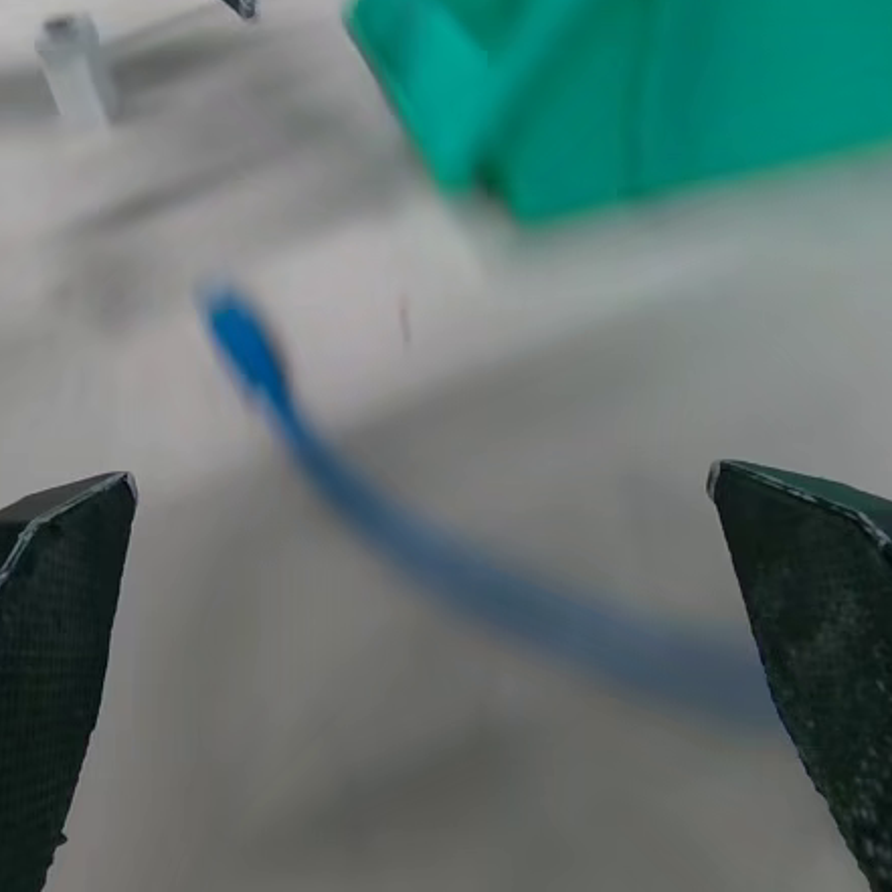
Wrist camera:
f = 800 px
<question>Is the white coupler located at (75, 67)'s width under 50mm?
A) No
B) Yes</question>
<answer>B</answer>
<question>Whats the length of the white coupler located at (75, 67)
A) 39mm
B) 11mm
C) 75mm
D) 21mm</question>
<answer>A</answer>
<question>The white coupler located at (75, 67) is how far from the camera?
A) 273mm
B) 161mm
C) 95mm
D) 463mm</question>
<answer>A</answer>
